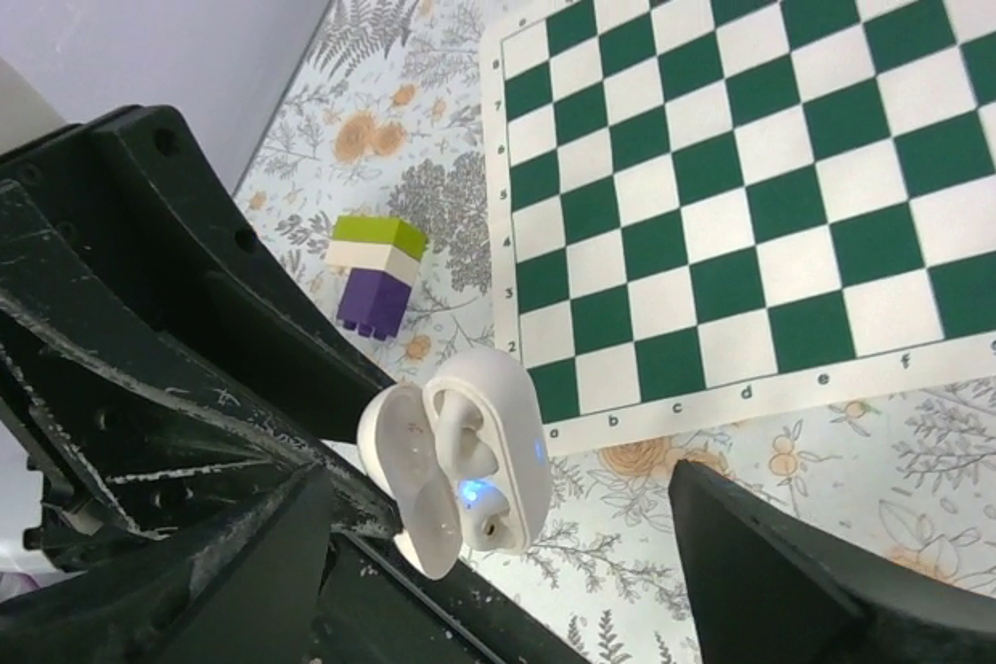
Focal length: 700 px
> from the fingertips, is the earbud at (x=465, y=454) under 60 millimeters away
Yep
